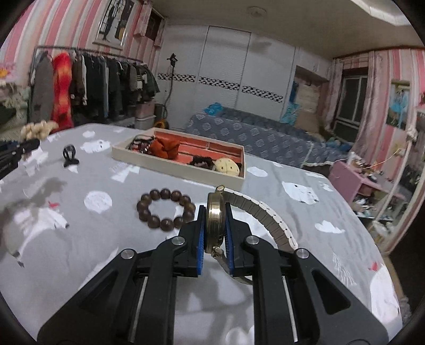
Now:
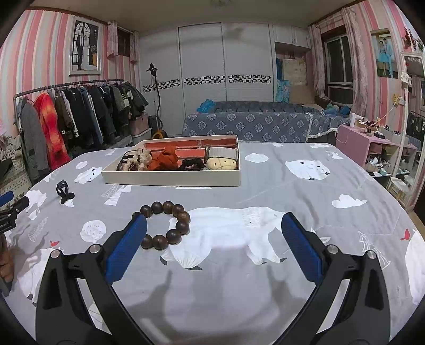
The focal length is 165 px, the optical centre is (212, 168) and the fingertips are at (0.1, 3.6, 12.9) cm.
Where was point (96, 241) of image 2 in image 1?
[101, 212]
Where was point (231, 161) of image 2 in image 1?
[235, 169]
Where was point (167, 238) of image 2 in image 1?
[174, 222]
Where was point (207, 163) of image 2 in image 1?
[215, 165]
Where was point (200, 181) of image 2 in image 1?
[207, 180]
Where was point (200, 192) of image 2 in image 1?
[205, 189]
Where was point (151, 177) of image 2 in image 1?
[161, 164]
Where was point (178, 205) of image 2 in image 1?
[186, 196]
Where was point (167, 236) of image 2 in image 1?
[174, 221]
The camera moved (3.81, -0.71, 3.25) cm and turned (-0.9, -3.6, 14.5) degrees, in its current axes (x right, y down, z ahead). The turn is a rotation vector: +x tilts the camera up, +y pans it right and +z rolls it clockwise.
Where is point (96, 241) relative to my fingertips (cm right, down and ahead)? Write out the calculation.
In image 1: (101, 212)
Lens distortion: too large to triangulate
Estimated depth ≈ 18.7 cm
Right of the camera ≈ -17.6 cm
Down from the camera ≈ 11.1 cm
From the fingertips = (right, down, depth) − fingertips = (-17.6, 11.1, 18.7) − (0.1, 3.6, 12.9) = (-17.7, 7.5, 5.8) cm
Between the fingers? no
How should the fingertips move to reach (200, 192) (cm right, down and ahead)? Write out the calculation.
In image 1: (205, 189)
Lens distortion: small
Without the rotation = (205, 189) rotated by (0.9, 3.6, -14.5) degrees = (220, 186)
Parallax in x = 220 − 200 = 20 px
Pixels from centre = 220 − 212 = 8 px
Depth = (focal length × move right − pixels from centre × move ahead) / parallax = (165 × 3.81 − 8 × 3.25) / 20 = (628.65 − 26) / 20 = 602.65 / 20 = 30.1 cm
Right of the camera = (x − centre x) × depth / focal length = (200 − 212) × 30.1 / 165 = -2.2 cm
Down from the camera = (y − centre y) × depth / focal length = (192 − 168) × 30.1 / 165 = 4.4 cm
From the fingertips = (right, down, depth) − fingertips = (-2.2, 4.4, 30.1) − (0.1, 3.6, 12.9) = (-2.3, 0.8, 17.2) cm
Between the fingers? no
